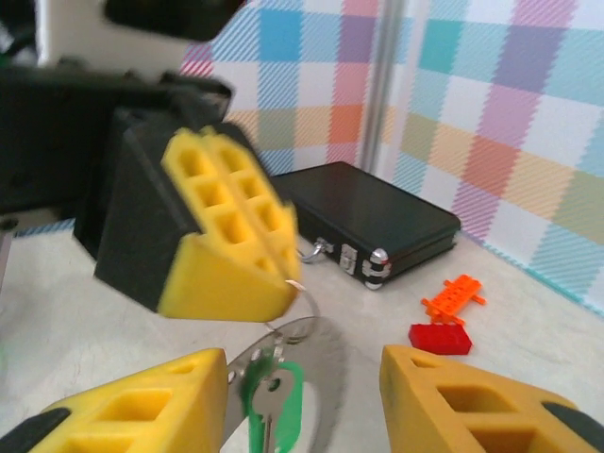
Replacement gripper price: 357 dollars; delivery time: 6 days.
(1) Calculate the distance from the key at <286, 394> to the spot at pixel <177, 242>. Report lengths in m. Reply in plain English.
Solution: The estimated distance from the spot at pixel <177, 242> to the key at <286, 394> is 0.062 meters.
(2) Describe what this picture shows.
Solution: Yellow-and-black robotic gripper parts are seen near a key with a green tag, with a black case and red and orange plastic pieces on a pale surface in front of a colourful checked backdrop.
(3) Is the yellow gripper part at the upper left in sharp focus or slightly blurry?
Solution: Slightly blurry
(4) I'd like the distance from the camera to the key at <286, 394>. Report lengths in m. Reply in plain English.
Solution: The distance between the camera and the key at <286, 394> comes out to 0.121 meters.
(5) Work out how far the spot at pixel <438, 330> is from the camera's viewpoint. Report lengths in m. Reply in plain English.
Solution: The spot at pixel <438, 330> is at a depth of 0.435 meters.
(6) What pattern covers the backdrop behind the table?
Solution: It has a multicoloured checked plaid pattern.
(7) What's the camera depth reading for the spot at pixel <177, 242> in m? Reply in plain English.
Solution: The distance between the lens and the spot at pixel <177, 242> is 0.102 meters.
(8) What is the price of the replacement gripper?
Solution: 357 dollars
